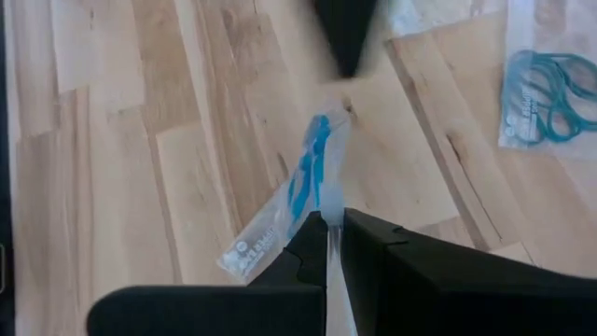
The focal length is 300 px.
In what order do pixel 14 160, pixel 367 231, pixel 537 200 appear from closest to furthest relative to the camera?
1. pixel 367 231
2. pixel 537 200
3. pixel 14 160

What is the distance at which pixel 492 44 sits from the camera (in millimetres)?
262

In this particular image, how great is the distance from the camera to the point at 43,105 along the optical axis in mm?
291

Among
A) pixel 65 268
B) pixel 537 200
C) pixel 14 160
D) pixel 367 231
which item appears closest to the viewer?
pixel 367 231

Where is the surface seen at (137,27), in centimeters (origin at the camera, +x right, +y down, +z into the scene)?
(-16.5, -14.4, 30.4)

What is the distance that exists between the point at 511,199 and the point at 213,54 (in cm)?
28.4

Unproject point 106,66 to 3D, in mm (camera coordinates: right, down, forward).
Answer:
(-191, -102, 295)

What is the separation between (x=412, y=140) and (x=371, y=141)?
0.109 feet

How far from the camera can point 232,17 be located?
0.972 ft

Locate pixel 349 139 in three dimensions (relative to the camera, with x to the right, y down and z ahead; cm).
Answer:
(4.1, -2.5, 25.3)

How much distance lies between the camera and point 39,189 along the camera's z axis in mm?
268

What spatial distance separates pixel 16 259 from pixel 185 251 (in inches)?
5.84

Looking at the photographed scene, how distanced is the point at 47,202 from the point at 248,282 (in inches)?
7.72

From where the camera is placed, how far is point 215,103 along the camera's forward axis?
273 mm

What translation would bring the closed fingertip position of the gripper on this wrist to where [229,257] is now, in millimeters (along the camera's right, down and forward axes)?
(-66, 50, 128)

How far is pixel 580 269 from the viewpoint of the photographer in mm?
212

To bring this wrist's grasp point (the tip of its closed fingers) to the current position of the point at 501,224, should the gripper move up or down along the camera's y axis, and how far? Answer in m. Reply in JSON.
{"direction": "down", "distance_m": 0.023}

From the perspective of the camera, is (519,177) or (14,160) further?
(14,160)

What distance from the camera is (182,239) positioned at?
0.245m

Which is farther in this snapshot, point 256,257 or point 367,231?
point 256,257

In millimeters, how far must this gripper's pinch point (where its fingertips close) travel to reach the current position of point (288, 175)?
143

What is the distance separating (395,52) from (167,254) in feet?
0.853

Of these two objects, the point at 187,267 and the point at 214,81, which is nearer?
the point at 187,267

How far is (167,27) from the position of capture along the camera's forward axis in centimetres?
30.1

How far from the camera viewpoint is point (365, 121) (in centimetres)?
25.5

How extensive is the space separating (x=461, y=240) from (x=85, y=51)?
15.24 inches

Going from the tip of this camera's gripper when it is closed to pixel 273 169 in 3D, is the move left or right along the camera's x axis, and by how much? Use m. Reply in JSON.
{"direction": "left", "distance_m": 0.033}
